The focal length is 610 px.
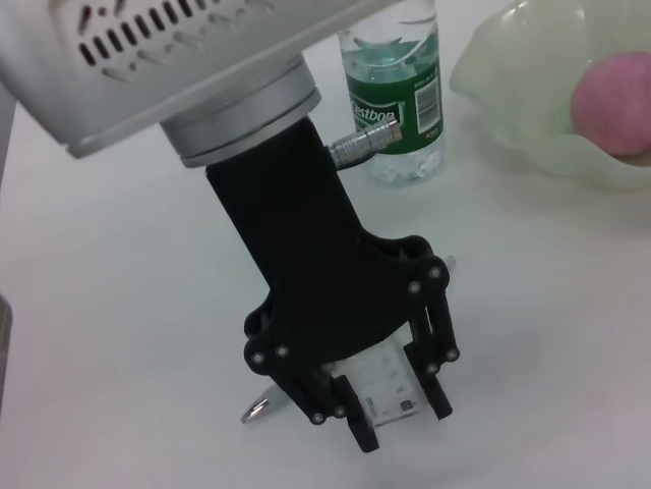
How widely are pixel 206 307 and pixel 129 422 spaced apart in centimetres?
8.0

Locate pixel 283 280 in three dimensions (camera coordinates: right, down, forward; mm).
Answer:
(-17, 12, 209)

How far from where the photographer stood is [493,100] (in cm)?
42.5

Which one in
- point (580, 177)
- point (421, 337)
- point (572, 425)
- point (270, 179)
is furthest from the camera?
point (580, 177)

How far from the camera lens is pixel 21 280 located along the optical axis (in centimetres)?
42.7

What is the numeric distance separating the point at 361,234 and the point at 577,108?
0.249m

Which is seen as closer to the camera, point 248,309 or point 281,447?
point 281,447

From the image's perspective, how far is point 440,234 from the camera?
0.383 meters

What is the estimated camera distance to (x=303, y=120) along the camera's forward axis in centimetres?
18.4

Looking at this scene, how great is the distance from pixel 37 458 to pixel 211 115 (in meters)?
0.242

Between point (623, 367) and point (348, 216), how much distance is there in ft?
0.582

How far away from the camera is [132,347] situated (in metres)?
0.364

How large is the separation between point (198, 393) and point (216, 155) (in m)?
0.189

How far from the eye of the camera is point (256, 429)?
31.0 cm

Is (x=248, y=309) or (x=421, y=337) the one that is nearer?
(x=421, y=337)

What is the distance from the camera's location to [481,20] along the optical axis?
0.564 metres

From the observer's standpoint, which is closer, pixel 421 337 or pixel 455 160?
pixel 421 337

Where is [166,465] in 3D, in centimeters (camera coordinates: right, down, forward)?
(-8.2, 10.8, 30.6)

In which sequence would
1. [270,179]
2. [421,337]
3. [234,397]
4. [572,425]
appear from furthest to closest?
1. [234,397]
2. [572,425]
3. [421,337]
4. [270,179]

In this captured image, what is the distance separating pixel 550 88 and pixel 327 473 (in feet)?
1.057

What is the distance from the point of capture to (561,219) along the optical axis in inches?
14.68

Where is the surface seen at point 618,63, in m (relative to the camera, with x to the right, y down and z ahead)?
(0.172, -0.110, 0.375)

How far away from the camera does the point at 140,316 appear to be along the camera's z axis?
1.252 feet
